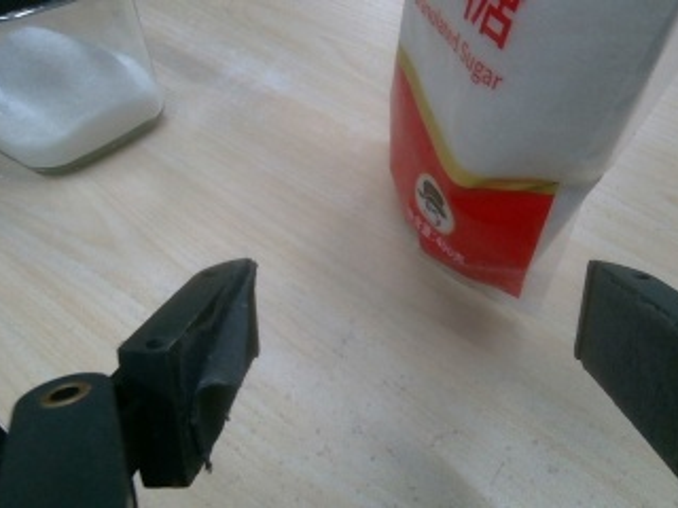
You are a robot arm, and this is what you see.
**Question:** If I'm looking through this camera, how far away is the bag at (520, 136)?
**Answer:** 116 millimeters from the camera.

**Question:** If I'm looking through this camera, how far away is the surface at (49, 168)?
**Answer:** 216 millimeters from the camera.

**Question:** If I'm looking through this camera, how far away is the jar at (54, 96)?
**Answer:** 197 millimeters from the camera.

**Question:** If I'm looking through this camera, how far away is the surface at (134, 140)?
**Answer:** 234 millimeters from the camera.

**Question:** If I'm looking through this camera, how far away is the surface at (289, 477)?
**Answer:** 137 millimeters from the camera.

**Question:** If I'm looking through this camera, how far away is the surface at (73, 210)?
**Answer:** 203 millimeters from the camera.

